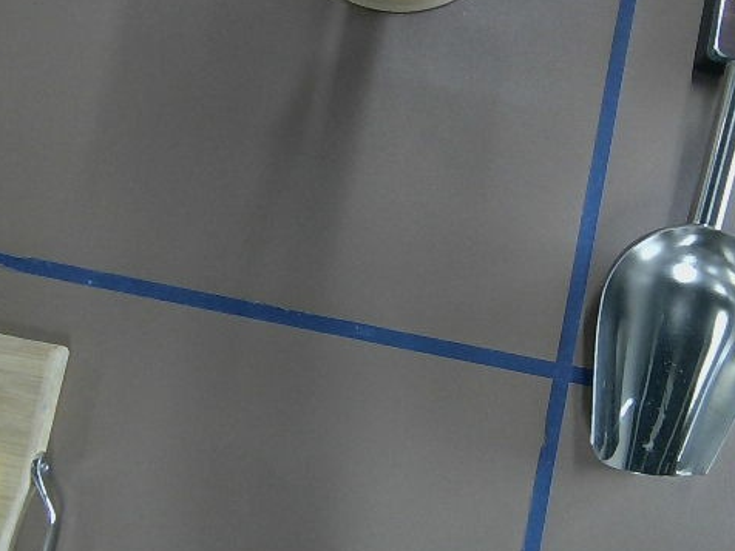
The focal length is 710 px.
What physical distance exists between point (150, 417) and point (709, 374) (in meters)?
0.32

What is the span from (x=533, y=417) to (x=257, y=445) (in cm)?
16.6

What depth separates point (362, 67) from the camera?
17.40 inches

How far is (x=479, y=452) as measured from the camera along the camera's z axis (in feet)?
1.40

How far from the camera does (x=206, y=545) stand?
42.1 cm

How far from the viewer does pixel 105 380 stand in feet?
1.40

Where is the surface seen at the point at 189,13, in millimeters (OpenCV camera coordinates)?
(-111, -163, 443)

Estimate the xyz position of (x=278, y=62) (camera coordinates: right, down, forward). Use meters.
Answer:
(-0.055, -0.132, 0.442)

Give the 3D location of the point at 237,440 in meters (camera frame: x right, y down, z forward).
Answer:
(-0.077, 0.097, 0.425)

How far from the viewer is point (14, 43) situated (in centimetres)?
44.1

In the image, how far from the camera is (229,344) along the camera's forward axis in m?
0.43

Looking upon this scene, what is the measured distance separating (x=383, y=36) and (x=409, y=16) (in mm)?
21

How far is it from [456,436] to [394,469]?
0.137ft

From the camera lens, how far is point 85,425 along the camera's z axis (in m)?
0.42

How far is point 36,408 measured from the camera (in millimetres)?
409

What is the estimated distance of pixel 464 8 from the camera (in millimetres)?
445

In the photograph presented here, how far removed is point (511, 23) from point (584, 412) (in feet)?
0.81

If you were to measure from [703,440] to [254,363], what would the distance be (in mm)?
265
